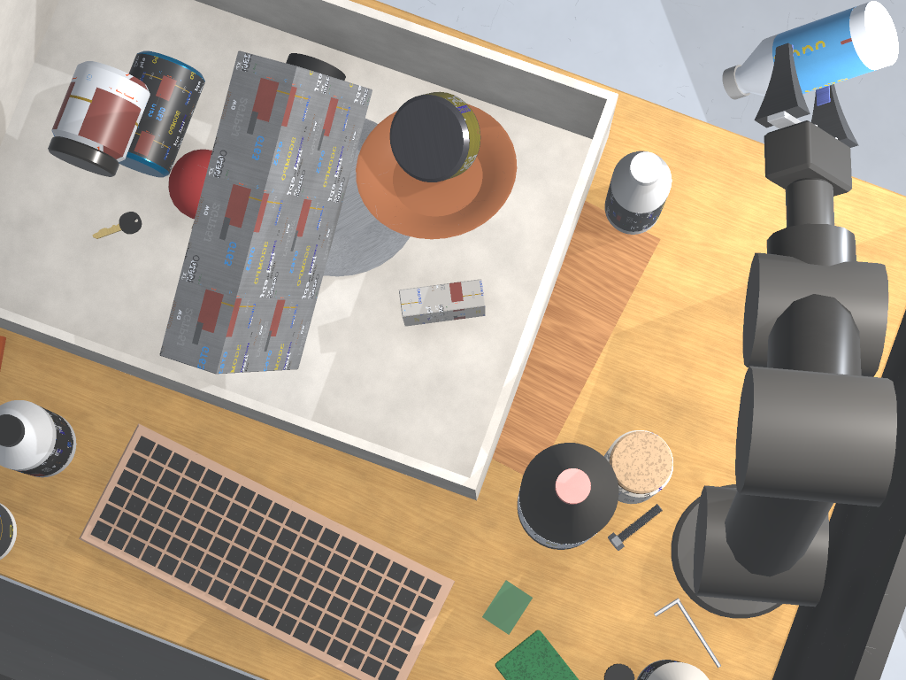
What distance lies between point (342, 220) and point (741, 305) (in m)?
0.42

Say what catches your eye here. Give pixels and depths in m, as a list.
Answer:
- can [434, 136]: 1.894 m
- plate [439, 199]: 1.927 m

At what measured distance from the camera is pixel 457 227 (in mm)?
1897

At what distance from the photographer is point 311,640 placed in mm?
1963

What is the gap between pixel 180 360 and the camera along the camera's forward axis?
5.878ft

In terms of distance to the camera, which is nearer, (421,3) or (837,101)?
(837,101)

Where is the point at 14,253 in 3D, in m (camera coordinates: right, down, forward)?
(-0.453, -0.089, 2.037)

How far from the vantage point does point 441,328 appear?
201.8 centimetres

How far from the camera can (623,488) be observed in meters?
1.86

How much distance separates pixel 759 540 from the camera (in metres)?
1.69

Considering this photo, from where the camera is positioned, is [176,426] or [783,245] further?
[176,426]

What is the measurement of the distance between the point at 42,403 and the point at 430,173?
47.1 cm

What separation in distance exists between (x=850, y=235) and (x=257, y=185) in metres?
0.53

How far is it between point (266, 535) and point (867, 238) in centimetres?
68.3

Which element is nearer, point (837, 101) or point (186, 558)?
point (837, 101)

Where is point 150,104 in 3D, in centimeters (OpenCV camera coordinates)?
(-30.0, -23.3, 195.9)

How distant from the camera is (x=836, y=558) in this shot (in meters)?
1.97

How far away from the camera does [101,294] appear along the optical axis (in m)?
2.03
